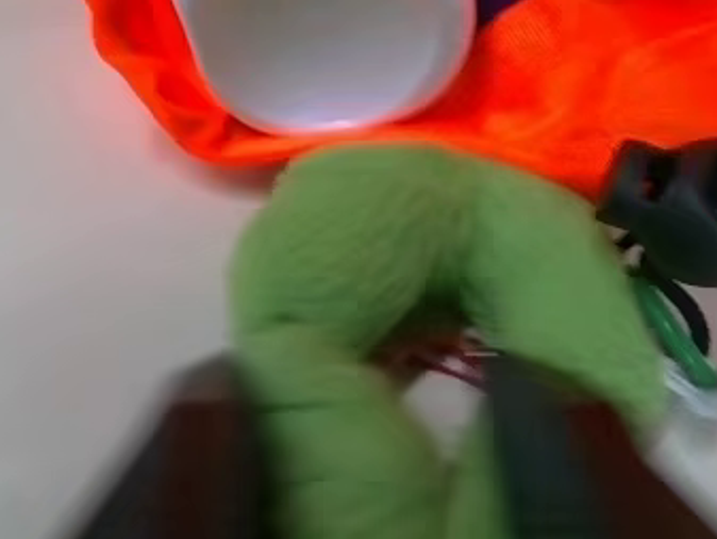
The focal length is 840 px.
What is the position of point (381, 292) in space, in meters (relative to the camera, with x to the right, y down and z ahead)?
(0.003, 0.003, 0.100)

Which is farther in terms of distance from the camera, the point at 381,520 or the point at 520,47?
the point at 520,47

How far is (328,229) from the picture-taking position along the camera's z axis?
4.00 inches

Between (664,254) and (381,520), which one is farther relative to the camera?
(664,254)

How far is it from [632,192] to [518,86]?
0.020m

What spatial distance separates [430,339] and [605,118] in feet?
0.111

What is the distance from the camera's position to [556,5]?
0.352 ft

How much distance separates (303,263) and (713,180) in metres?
0.048

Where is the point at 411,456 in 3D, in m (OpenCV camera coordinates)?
(0.005, 0.019, 0.086)

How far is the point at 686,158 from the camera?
0.100 m

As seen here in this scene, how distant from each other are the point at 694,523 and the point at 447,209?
0.049m

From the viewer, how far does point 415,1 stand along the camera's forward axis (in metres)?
0.103

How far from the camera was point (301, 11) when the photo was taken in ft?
0.335

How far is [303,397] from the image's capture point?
0.290 feet

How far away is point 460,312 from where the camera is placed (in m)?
0.105

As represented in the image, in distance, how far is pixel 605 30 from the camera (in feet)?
0.345

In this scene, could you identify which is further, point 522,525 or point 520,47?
point 520,47

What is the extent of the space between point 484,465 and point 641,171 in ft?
0.138

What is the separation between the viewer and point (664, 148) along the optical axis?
0.102 meters

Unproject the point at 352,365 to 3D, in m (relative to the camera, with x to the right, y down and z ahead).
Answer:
(-0.001, 0.011, 0.095)
